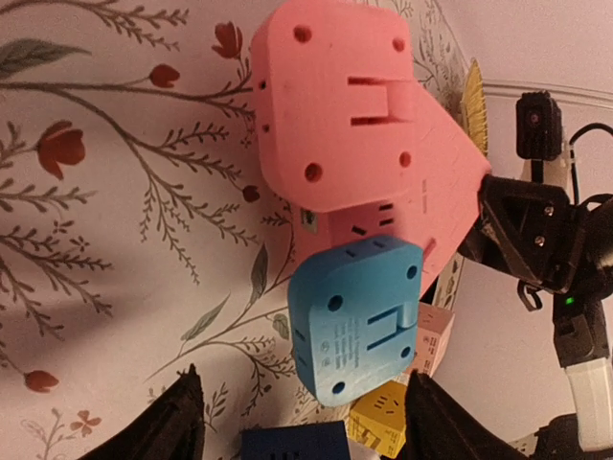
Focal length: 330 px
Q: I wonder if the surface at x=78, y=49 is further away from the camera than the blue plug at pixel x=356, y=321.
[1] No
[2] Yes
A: [1]
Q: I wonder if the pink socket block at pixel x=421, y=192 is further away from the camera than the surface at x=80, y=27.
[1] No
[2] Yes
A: [2]
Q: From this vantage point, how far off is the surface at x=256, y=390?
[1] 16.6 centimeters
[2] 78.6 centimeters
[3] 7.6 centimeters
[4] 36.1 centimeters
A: [1]
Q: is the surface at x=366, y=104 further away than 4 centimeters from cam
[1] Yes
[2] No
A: [1]
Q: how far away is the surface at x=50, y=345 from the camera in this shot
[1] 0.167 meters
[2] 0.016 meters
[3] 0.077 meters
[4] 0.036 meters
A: [3]
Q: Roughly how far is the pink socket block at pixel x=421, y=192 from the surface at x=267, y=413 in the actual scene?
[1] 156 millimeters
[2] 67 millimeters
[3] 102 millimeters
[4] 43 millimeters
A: [1]
